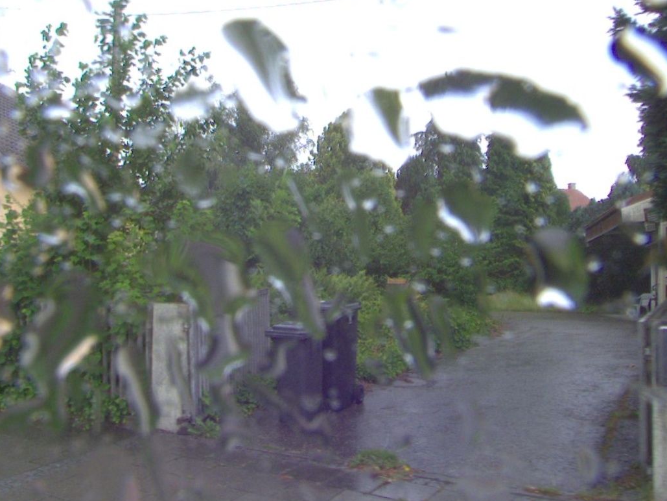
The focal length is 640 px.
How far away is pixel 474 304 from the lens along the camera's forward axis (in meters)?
18.9

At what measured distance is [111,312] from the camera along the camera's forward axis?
605 cm

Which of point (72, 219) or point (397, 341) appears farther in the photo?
point (397, 341)

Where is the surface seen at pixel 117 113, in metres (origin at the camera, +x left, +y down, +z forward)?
(2.28, -1.38, 6.63)

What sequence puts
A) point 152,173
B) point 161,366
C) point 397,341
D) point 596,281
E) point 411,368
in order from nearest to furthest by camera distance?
point 161,366, point 152,173, point 411,368, point 397,341, point 596,281

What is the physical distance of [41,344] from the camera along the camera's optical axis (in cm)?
633

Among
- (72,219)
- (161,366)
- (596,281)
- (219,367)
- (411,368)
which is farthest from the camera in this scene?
(596,281)

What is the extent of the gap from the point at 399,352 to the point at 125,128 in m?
4.61

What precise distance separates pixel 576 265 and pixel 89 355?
26.0 metres

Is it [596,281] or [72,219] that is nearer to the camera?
[72,219]

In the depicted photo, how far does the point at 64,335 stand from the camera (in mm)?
6611

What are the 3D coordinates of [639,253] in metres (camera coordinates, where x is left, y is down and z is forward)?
(-12.59, 0.14, 27.02)

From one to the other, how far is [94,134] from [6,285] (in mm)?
1931

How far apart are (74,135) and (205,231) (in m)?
1.94

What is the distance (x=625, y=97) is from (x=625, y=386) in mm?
3246

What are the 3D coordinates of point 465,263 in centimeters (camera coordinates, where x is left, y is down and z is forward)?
(-366, 36, 1795)

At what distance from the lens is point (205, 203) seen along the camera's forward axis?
726 centimetres

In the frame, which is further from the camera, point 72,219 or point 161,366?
point 72,219

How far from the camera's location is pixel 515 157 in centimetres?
3942

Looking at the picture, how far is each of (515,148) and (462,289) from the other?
23576mm

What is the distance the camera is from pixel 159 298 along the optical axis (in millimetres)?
6052

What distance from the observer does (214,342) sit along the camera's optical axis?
5991 mm

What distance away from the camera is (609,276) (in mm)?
27361
